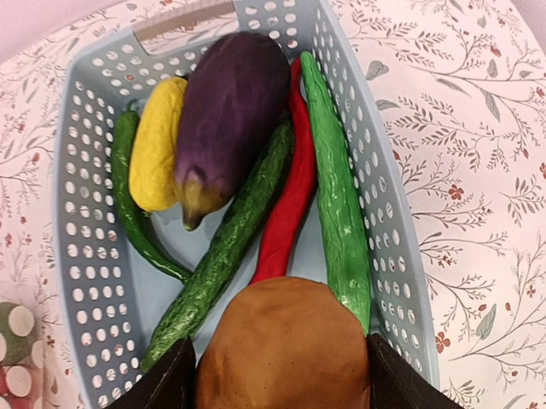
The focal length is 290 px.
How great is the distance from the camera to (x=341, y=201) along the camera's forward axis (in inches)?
7.29

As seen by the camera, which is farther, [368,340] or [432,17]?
[432,17]

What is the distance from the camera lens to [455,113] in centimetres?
23.0

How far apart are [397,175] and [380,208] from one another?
0.029 m

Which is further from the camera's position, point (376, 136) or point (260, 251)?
point (260, 251)

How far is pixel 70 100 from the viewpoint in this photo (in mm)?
176

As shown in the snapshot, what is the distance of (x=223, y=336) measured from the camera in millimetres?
82

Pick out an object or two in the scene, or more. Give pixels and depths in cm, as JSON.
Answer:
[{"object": "basket", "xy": [85, 256], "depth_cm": 17.0}]

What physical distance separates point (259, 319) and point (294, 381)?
0.89 inches

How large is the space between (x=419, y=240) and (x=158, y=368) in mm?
206

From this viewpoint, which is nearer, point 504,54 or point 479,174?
point 479,174

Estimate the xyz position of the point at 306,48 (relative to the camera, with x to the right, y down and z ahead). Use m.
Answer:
(0.028, -0.134, 0.229)

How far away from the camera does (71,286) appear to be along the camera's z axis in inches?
5.90

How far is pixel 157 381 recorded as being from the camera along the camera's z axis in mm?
64

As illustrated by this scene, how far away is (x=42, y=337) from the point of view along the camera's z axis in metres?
0.219

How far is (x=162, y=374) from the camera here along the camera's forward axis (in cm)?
6.8

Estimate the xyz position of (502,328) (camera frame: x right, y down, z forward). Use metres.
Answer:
(0.203, 0.112, 0.186)

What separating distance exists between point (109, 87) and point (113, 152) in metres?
0.064
